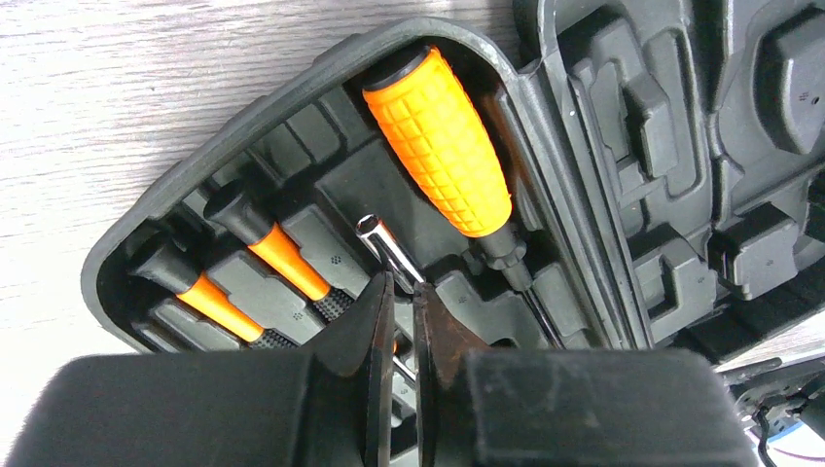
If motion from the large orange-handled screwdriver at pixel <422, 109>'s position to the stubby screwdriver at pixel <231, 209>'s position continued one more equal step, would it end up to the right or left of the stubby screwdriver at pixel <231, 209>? left
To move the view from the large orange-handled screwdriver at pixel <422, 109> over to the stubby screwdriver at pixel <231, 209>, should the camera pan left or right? left
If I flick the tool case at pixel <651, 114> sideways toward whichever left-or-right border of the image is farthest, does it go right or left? left
